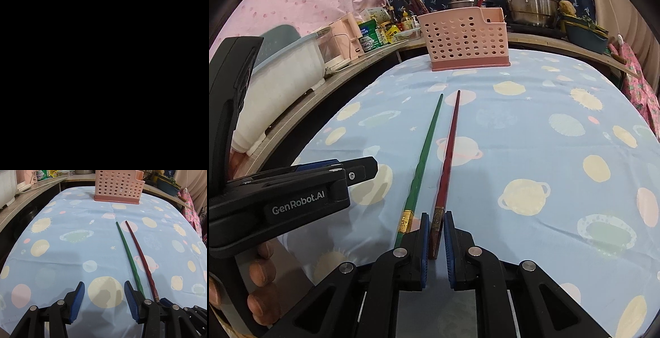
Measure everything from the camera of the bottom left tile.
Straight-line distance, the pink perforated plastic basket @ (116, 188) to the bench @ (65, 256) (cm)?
29.4 centimeters
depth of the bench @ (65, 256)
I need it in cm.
17.5 centimeters
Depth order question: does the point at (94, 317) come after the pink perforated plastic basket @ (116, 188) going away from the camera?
no
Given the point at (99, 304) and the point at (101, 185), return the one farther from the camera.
the point at (101, 185)
